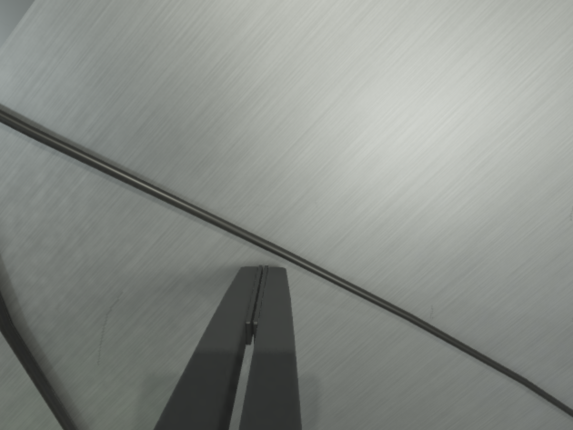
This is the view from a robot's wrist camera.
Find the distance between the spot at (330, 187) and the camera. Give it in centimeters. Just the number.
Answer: 9.9
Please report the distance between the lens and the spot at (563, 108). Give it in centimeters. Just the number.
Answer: 9.6
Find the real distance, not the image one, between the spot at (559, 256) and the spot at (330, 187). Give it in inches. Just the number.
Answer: 3.9
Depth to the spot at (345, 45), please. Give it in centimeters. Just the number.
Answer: 8.6
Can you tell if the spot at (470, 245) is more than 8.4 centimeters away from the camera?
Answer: yes
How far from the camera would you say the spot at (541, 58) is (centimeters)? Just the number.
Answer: 9.1
